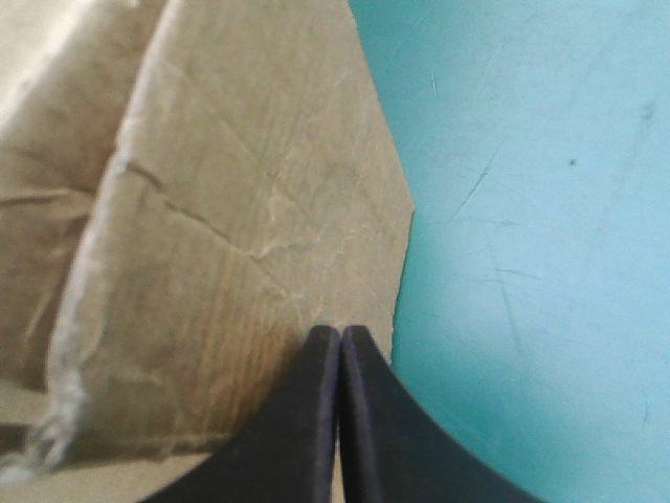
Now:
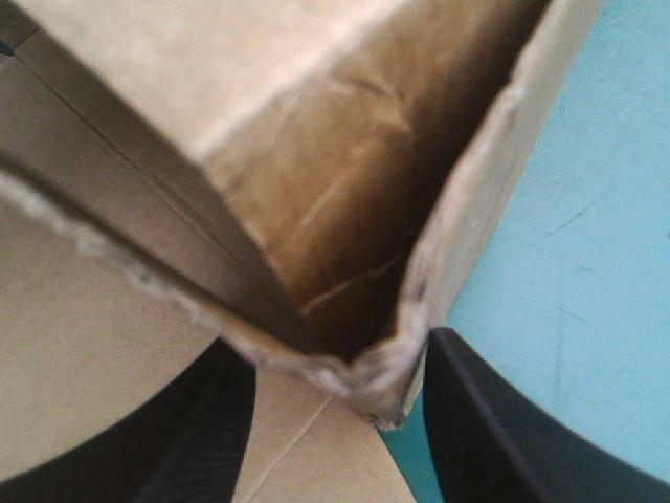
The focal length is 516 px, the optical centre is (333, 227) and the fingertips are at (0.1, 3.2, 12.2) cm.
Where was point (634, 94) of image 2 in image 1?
[493, 45]
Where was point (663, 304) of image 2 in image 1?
[587, 230]
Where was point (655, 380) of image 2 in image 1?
[606, 305]
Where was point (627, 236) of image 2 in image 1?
[533, 178]
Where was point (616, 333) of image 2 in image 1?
[555, 273]
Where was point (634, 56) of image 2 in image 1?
[481, 9]
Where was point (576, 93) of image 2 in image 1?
[441, 65]
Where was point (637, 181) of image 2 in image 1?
[523, 124]
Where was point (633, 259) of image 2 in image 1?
[546, 197]
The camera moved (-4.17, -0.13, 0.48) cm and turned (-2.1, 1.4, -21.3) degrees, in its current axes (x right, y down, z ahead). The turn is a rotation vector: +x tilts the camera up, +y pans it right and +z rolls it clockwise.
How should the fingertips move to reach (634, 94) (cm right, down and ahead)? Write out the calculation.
Match in image 1: (493, 45)
Lens distortion: small
With the camera's turn undone = (493, 45) rotated by (2.1, -1.4, 21.3) degrees = (540, 94)
Shift in x = 540 - 634 = -94 px
Pixels from centre = 540 - 333 = 207 px
Depth = (focal length * move right - pixels from centre * move ahead) / shift = (516 * (-4.17) - 207 * 0.48) / (-94) = (-2151.72 - 99.36) / (-94) = -2251.08 / (-94) = 23.9 cm
Right of the camera ≈ 13.8 cm
Down from the camera ≈ -6.1 cm
Offset = (right, down, depth) - fingertips = (13.8, -6.1, 23.9) - (0.1, 3.2, 12.2) = (13.7, -9.3, 11.7) cm
Is that point where the fingertips would close? no
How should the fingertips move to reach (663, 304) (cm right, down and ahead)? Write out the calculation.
Match in image 1: (587, 230)
Lens distortion: small
With the camera's turn undone = (587, 230) rotated by (2.1, -1.4, 21.3) degrees = (556, 300)
Shift in x = 556 - 663 = -107 px
Pixels from centre = 556 - 333 = 223 px
Depth = (focal length * move right - pixels from centre * move ahead) / shift = (516 * (-4.17) - 223 * 0.48) / (-107) = (-2151.72 - 107.04) / (-107) = -2258.76 / (-107) = 21.1 cm
Right of the camera ≈ 13.3 cm
Down from the camera ≈ 3.1 cm
Offset = (right, down, depth) - fingertips = (13.3, 3.1, 21.1) - (0.1, 3.2, 12.2) = (13.2, -0.1, 8.9) cm
Is that point where the fingertips would close? no
